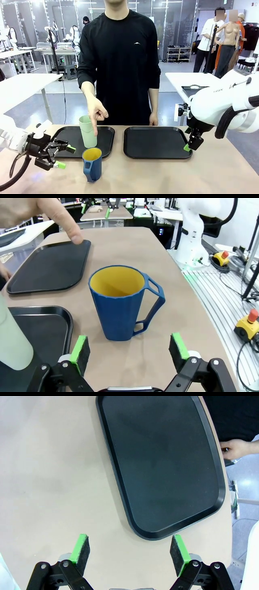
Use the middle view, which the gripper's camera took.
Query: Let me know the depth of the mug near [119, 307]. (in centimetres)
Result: 18.1 cm.
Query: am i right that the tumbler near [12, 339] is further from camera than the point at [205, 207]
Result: No.
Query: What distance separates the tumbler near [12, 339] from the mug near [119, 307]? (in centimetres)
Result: Somewhere around 16.8 cm.
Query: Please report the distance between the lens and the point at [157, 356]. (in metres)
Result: Approximately 0.234 m.
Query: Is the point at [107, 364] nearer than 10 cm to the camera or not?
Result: No.
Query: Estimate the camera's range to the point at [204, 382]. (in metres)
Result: It's 0.089 m away.
